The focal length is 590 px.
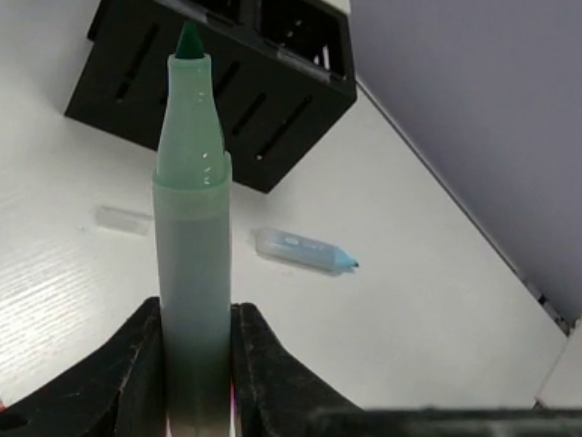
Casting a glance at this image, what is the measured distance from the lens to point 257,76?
0.429m

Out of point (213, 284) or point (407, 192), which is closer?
point (213, 284)

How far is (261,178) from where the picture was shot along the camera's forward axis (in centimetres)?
52.0

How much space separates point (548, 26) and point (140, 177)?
18.00 inches

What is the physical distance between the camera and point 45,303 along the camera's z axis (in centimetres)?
36.0

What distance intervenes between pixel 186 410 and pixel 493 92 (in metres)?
0.659

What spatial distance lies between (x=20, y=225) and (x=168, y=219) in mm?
320

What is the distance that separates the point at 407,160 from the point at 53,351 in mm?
476

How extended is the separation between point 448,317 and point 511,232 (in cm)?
20.9

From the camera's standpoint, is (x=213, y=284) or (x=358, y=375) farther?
(x=358, y=375)

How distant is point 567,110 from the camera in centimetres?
66.6

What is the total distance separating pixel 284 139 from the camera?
483mm

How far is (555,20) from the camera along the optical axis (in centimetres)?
64.4

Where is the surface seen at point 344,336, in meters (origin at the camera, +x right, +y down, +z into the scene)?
(0.044, 0.098, 0.494)

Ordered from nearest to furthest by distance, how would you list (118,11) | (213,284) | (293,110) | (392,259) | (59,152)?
1. (213,284)
2. (118,11)
3. (59,152)
4. (293,110)
5. (392,259)

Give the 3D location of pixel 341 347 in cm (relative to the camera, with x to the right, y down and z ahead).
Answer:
(4.0, 10.6, 48.5)

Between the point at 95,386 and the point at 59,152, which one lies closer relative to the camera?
the point at 95,386

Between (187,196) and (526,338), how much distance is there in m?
0.620

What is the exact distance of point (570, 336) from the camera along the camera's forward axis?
68.3 centimetres

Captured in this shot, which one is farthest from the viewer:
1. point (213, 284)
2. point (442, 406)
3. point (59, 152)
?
point (442, 406)

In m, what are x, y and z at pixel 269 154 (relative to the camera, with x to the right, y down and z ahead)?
(-0.019, -0.053, 0.495)

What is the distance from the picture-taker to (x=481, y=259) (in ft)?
2.224

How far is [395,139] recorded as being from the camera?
71.1 centimetres
